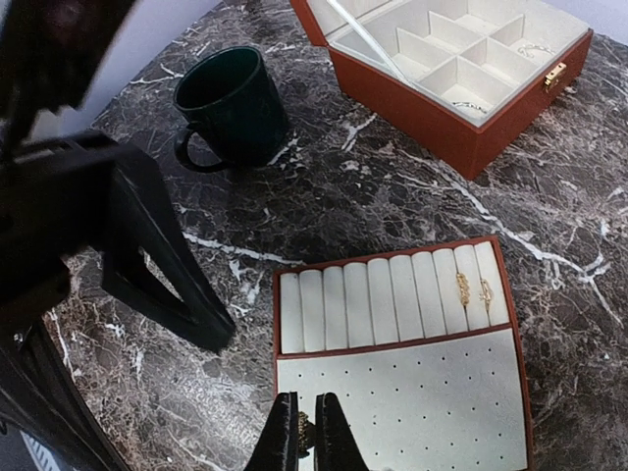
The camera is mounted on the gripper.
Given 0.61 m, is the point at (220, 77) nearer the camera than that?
Yes
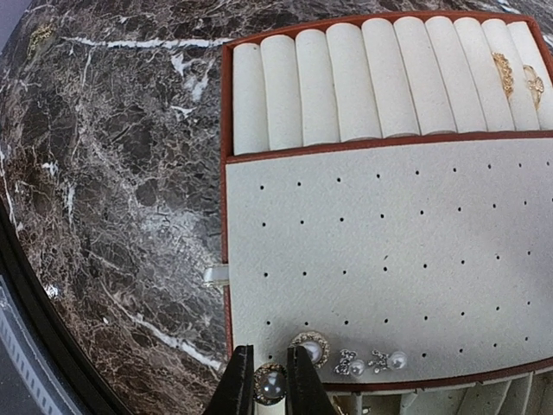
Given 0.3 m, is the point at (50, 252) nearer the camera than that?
Yes
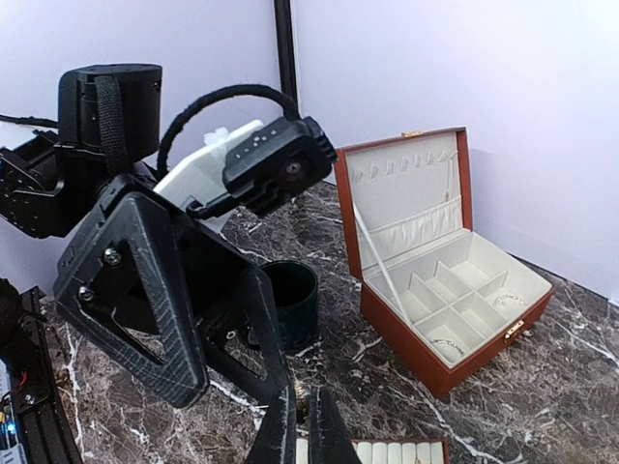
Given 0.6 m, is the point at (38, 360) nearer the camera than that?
Yes
